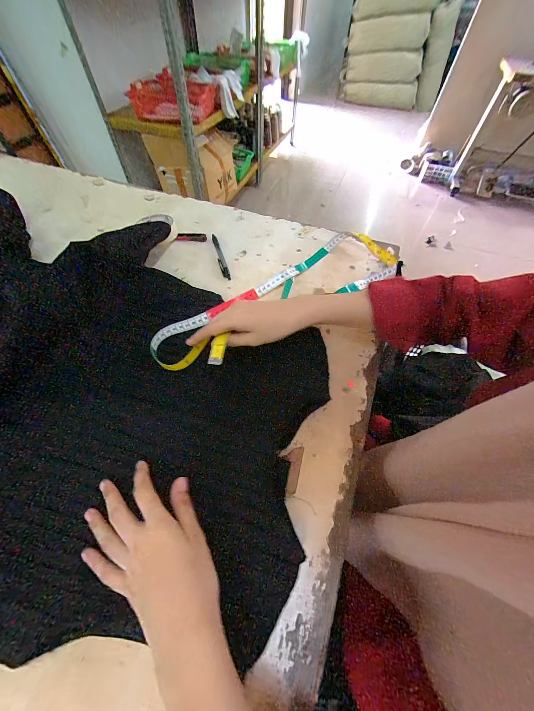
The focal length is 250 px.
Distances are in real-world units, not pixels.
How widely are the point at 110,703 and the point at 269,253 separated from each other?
1.934ft

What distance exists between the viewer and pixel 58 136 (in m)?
1.420

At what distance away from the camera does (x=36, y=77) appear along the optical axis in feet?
4.009

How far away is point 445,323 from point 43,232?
0.757 metres

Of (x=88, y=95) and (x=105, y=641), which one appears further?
(x=88, y=95)

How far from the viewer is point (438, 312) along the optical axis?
1.034ft

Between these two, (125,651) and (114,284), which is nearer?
(125,651)

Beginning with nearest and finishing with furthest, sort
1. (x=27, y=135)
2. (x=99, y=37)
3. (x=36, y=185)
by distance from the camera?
(x=36, y=185) < (x=99, y=37) < (x=27, y=135)

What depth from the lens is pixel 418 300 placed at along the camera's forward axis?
1.059 feet

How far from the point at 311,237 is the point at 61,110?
1.737 m

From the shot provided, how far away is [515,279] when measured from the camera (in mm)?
274

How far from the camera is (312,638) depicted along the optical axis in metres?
0.223

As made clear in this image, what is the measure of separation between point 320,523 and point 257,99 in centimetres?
265.8

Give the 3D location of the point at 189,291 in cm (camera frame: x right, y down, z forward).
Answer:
(-13.1, -10.9, 42.5)

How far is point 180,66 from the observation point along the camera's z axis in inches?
40.76

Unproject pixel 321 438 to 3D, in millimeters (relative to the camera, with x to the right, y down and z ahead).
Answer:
(69, 105, 317)

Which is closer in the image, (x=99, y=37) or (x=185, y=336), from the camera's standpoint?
(x=185, y=336)

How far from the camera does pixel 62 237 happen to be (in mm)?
521

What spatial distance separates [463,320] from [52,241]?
2.438ft

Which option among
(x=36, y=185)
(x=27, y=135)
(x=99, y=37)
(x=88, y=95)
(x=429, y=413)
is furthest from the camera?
(x=27, y=135)

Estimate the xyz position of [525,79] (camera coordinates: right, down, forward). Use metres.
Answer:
(1.703, -1.821, 1.655)

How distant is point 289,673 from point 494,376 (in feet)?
1.167

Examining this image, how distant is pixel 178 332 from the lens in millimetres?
381
